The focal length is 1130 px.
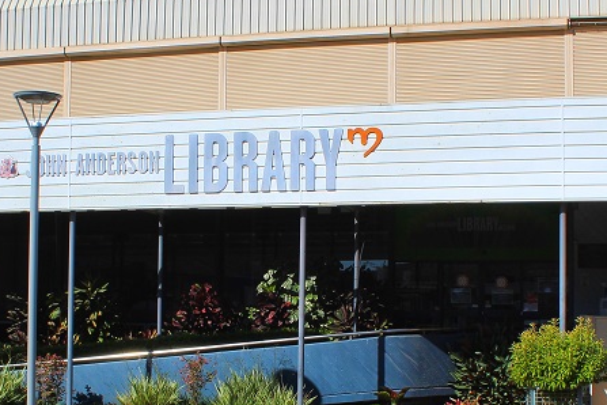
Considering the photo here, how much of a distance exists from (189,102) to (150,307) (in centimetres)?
482

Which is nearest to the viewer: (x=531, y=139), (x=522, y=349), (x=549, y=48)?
(x=522, y=349)

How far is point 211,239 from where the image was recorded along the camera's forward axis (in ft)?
86.2

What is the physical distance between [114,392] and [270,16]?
10170 mm

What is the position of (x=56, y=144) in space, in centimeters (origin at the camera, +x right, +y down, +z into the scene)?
(-428, -100, 1953)

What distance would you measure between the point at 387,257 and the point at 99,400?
8050 millimetres

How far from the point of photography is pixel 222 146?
738 inches

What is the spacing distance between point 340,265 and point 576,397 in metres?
9.49

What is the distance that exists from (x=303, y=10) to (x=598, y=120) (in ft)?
33.0

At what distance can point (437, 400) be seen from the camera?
1990 centimetres

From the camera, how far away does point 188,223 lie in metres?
26.1

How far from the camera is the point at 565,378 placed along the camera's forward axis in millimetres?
13173

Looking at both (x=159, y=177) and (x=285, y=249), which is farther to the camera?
(x=285, y=249)

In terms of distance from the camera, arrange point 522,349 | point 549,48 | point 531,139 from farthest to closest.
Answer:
point 549,48 > point 531,139 > point 522,349

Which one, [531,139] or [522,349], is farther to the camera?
[531,139]

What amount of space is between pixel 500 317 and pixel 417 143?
8109 millimetres

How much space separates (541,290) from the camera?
2489cm

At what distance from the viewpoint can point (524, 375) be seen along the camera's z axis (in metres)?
13.4

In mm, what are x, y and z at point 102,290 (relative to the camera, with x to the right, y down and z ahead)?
(-4014, 1747, 22426)

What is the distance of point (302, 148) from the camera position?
18.4m

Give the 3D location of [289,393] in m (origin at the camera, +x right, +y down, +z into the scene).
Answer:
(-0.22, 3.04, 17.92)

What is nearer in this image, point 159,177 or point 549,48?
point 159,177

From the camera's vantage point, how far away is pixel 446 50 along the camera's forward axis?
82.0 ft
